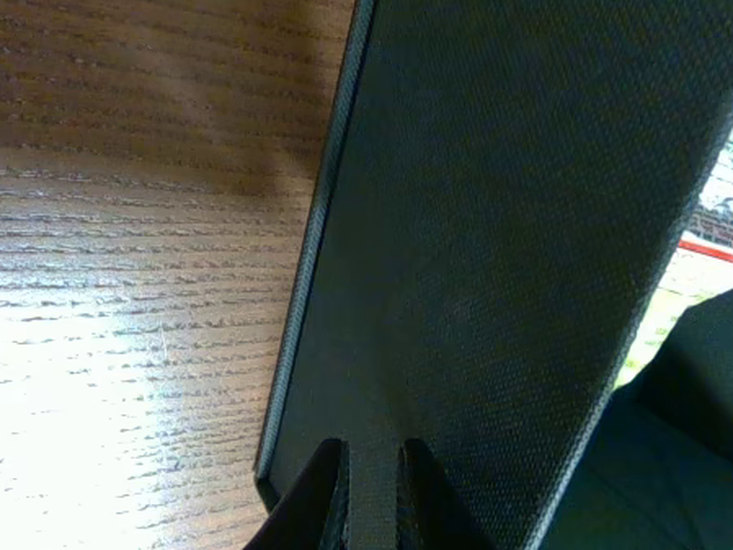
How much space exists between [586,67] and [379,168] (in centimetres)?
4.3

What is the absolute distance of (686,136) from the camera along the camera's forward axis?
0.055 m

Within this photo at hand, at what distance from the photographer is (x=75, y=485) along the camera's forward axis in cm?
12.7

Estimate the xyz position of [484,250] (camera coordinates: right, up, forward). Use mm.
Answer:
(17, 4, 79)

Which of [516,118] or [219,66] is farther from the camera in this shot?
[219,66]

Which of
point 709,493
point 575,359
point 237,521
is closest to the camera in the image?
point 575,359

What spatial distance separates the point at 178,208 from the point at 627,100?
0.286 ft

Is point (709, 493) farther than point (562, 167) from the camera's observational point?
Yes

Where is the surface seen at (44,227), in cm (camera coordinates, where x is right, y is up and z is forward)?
(-6.1, 0.9, 10.1)

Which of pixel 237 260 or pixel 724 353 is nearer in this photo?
pixel 237 260

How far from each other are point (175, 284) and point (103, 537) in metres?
0.074

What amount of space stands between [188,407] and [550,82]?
0.367ft

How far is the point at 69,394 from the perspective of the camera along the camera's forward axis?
0.117 meters

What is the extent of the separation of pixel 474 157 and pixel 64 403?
4.04 inches

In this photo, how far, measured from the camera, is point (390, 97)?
3.82 inches

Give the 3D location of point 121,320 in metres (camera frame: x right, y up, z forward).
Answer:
(-0.054, -0.010, 0.116)

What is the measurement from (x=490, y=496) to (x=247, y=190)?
0.262ft

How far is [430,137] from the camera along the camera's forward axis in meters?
0.089

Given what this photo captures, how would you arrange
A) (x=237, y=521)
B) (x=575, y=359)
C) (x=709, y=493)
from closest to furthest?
(x=575, y=359) → (x=237, y=521) → (x=709, y=493)

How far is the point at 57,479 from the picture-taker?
4.88 inches

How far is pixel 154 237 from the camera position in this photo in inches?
4.43

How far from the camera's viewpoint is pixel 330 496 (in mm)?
72

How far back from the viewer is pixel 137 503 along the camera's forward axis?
13.9 cm
